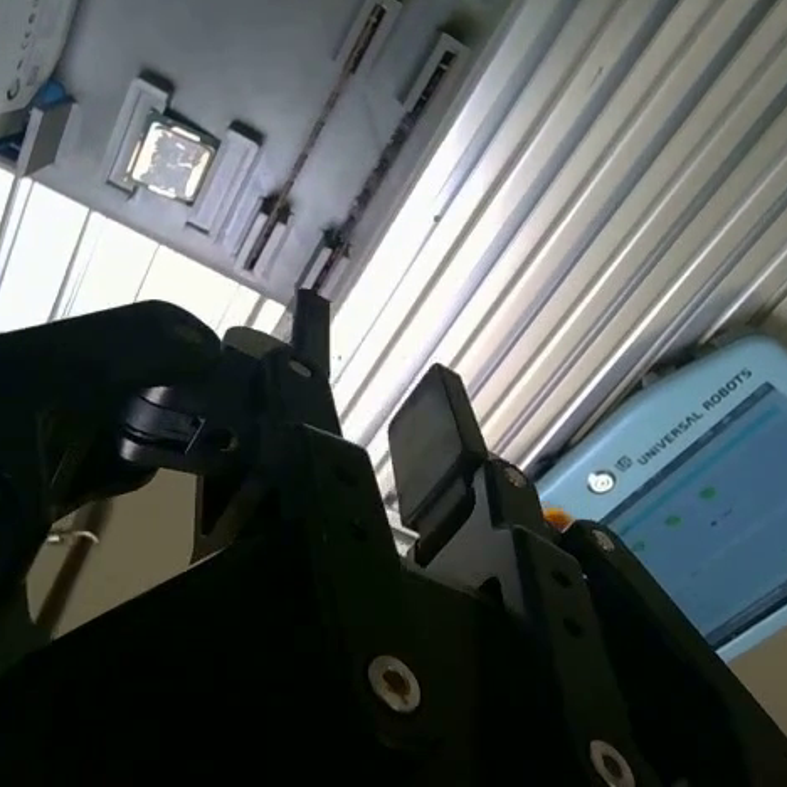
Input: Check whether the width of the processor chip at (170,163) is under 0.06 m. Reply YES or NO.
Output: YES
Input: What is the depth value of the processor chip at (170,163)? Measure in metres.
Output: 0.326 m
